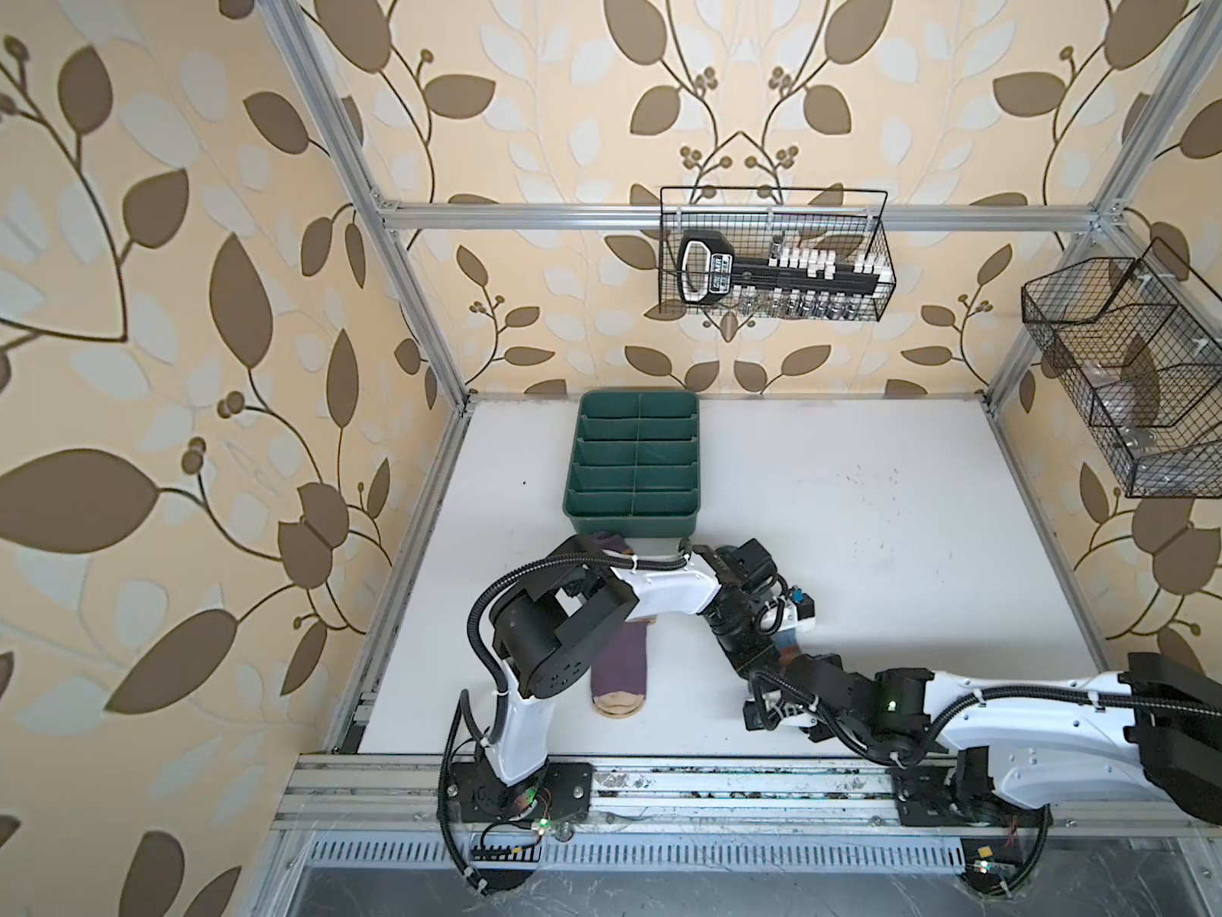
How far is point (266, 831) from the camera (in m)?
0.728
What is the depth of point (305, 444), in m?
0.791
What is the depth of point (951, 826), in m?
0.722
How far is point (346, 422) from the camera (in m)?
0.886
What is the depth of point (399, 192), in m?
0.925
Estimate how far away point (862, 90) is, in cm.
80.2
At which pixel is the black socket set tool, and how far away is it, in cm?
(709, 271), 85.2 cm
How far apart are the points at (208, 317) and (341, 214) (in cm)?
32.3
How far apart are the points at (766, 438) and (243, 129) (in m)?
0.946
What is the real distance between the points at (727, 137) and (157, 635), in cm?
94.2
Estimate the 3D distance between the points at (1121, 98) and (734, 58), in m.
0.562
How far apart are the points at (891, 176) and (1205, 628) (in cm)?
78.8
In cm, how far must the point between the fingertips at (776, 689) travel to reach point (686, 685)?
13.2
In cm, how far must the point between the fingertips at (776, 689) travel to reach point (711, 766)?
13.9
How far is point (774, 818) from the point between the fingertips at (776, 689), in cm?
16.1
